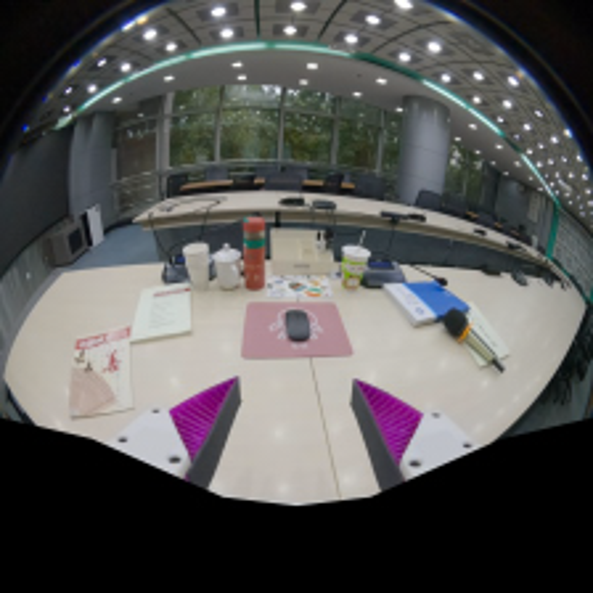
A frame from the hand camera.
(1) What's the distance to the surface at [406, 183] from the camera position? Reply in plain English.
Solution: The surface at [406, 183] lies at roughly 3.70 meters from the camera.
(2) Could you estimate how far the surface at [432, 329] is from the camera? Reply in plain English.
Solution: The distance from the camera to the surface at [432, 329] is 0.61 meters.
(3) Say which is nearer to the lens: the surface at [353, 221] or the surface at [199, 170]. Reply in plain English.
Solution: Of the surface at [353, 221] and the surface at [199, 170], the lower depth value goes to the surface at [353, 221].
